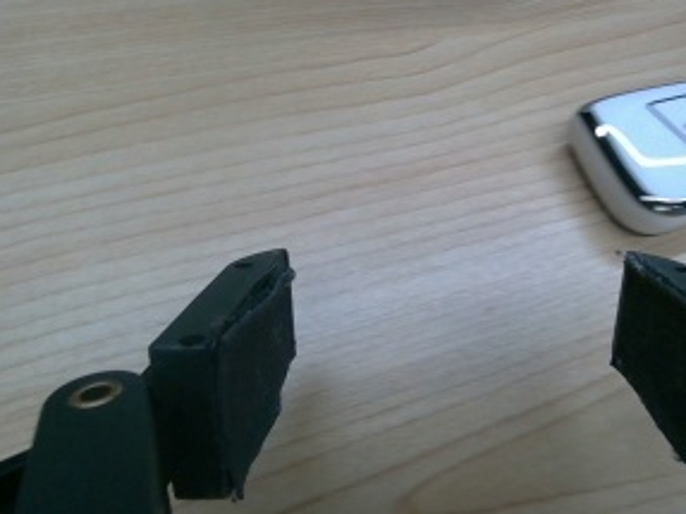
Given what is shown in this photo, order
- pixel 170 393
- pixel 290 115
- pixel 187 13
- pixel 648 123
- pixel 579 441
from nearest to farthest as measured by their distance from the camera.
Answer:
pixel 170 393
pixel 579 441
pixel 648 123
pixel 290 115
pixel 187 13

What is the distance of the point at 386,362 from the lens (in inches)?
4.66

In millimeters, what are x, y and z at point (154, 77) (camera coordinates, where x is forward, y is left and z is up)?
(165, 57, 55)

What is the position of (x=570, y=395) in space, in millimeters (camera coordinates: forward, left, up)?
(112, -52, -32)

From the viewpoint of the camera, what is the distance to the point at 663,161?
0.123m

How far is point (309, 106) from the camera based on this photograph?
0.158m

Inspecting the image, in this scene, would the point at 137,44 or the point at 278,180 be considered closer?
the point at 278,180

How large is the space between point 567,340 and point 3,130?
16.2 cm

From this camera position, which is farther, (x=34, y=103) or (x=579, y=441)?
(x=34, y=103)

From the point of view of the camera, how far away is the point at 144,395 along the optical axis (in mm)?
66

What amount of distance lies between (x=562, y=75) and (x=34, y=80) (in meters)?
0.163

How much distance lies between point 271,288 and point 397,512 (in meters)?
0.054

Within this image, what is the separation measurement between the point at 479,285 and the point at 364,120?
6.2 centimetres

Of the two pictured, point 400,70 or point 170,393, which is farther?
point 400,70

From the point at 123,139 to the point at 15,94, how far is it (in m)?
0.038

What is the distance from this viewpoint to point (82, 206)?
0.468 feet

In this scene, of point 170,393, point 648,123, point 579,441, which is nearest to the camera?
point 170,393

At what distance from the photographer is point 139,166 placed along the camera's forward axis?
148 mm

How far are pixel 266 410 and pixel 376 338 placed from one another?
0.044 m

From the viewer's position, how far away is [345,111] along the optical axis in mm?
156

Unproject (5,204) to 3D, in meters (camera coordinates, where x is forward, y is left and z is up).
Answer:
(0.144, 0.085, 0.014)

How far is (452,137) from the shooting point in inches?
5.91

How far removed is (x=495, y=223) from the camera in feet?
0.443
